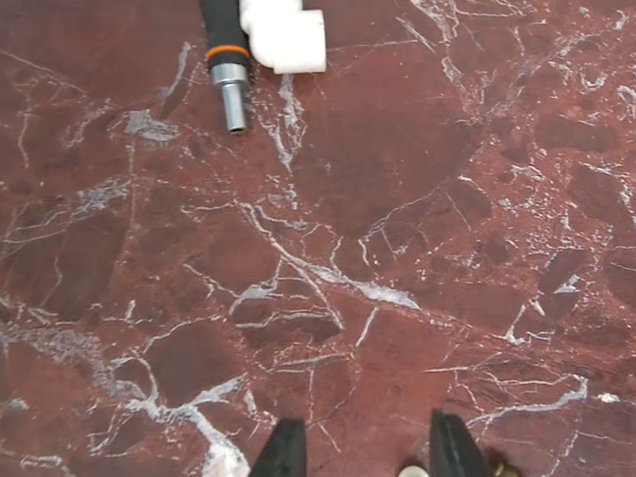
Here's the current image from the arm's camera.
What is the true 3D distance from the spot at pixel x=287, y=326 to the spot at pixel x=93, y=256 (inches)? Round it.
4 inches
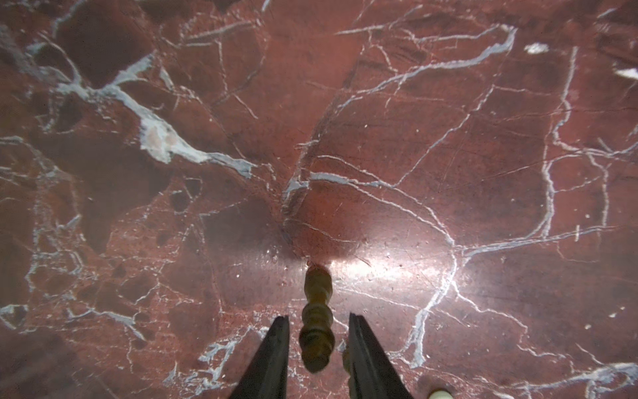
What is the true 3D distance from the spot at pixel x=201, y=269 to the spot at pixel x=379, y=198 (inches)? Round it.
5 inches
